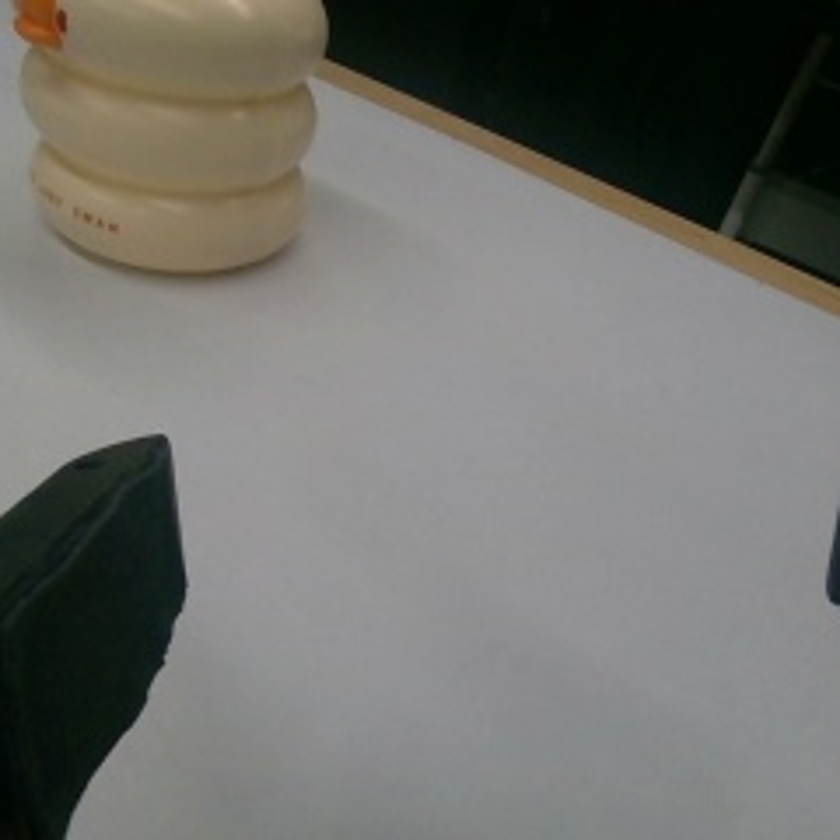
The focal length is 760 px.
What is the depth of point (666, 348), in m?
0.329
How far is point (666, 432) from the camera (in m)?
0.282
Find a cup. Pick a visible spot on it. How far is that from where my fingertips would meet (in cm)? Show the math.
Where the fingertips would meet: at (496, 464), depth ≈ 11.2 cm
Cup: at (173, 134), depth ≈ 24.7 cm
Ahead = object depth - fingertip depth = 24.7 - 11.2 = 13.5 cm
Right of the fingertips ≈ -9.4 cm
Down from the fingertips ≈ -9.9 cm
Straight-line distance = √(ahead² + right² + down²) = √(13.5² + (-9.4)² + (-9.9)²) = 19.2 cm
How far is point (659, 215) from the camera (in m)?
0.507
